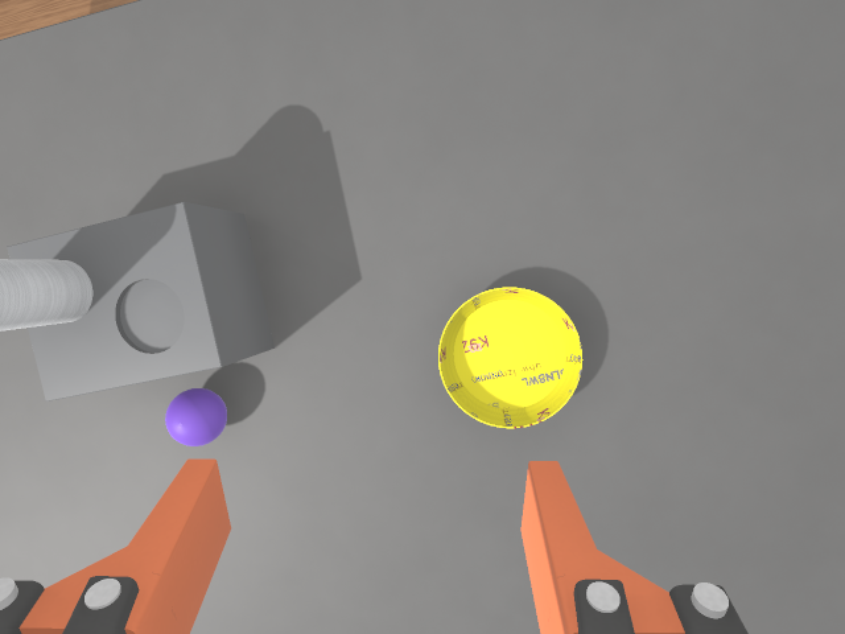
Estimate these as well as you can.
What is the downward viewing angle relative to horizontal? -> 80 deg.
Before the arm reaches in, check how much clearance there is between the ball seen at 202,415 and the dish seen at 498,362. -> 15.3 cm.
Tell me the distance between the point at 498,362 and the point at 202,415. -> 19.9 cm.
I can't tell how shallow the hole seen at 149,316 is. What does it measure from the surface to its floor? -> 0.4 cm.
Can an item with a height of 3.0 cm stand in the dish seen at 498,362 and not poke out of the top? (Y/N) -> N.
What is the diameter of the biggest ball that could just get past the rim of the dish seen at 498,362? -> 8.8 cm.
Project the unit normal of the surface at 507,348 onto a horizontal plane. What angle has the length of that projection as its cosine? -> 90 deg.
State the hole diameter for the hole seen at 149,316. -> 4.4 cm.
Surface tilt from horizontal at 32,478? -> 0 deg.
